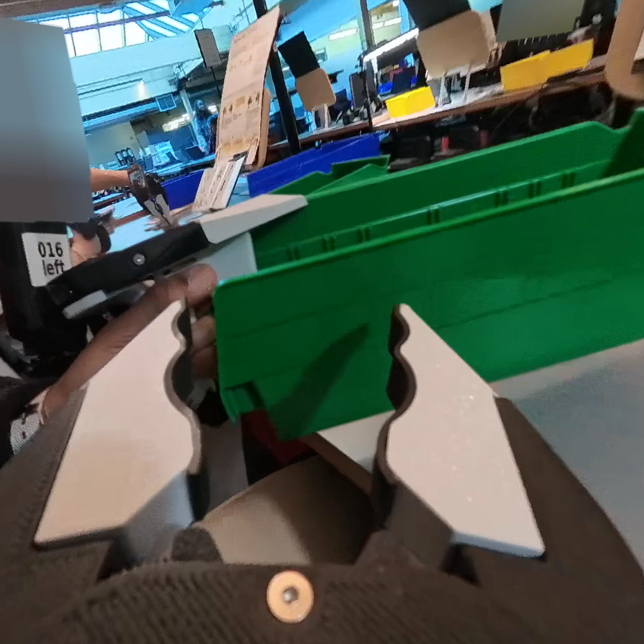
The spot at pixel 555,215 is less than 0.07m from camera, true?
No.
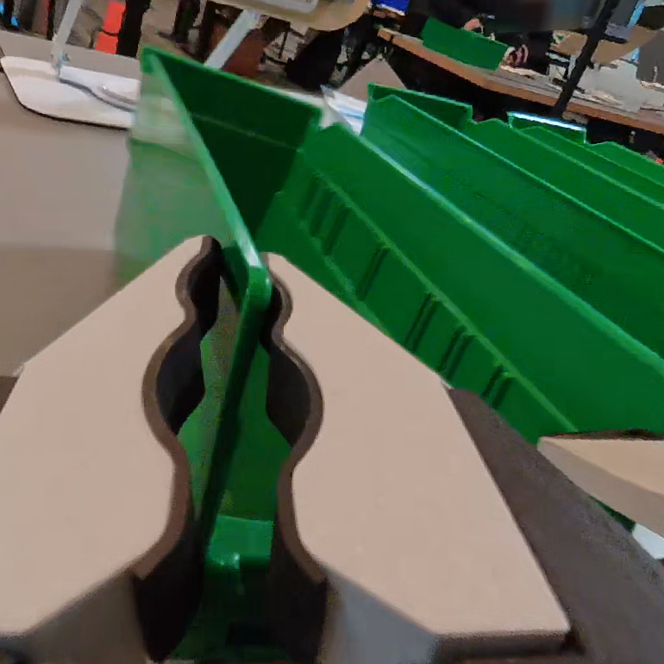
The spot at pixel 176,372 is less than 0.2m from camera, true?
Yes.
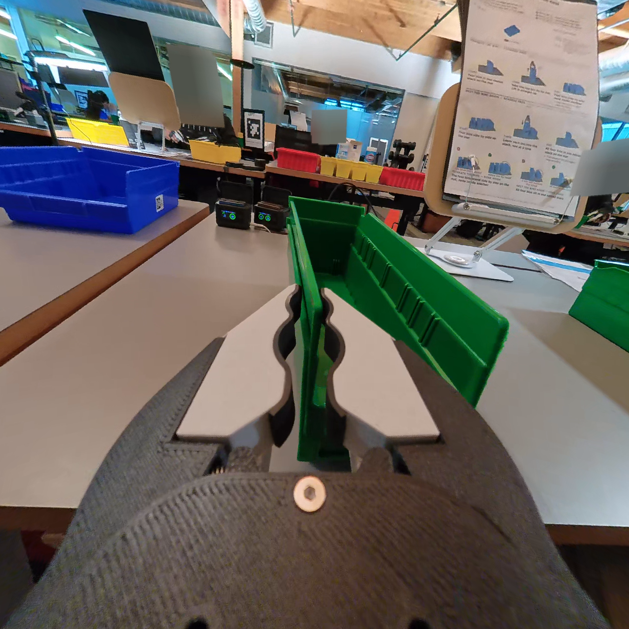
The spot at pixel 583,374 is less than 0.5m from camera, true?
Yes.
